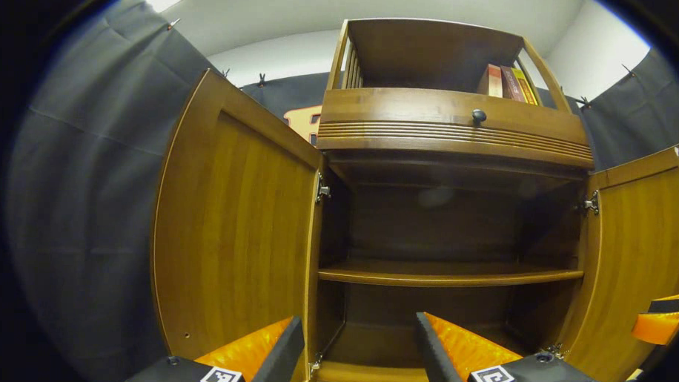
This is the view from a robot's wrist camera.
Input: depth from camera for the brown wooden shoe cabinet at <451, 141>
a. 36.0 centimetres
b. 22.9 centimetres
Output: a. 36.0 centimetres
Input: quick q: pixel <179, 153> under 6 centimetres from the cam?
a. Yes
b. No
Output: b. No
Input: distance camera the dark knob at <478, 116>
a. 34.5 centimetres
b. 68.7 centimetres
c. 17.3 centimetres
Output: a. 34.5 centimetres
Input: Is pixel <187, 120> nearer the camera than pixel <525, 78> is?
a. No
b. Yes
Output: b. Yes
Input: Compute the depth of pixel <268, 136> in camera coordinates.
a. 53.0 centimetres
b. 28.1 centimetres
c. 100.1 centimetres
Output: b. 28.1 centimetres
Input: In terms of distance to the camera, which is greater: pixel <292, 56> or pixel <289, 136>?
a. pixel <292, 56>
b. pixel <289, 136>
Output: a. pixel <292, 56>
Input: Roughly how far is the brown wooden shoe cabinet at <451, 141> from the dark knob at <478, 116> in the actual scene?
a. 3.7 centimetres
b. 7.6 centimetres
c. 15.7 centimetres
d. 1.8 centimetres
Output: b. 7.6 centimetres
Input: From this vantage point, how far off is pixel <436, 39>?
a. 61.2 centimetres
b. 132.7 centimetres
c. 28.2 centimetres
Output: a. 61.2 centimetres
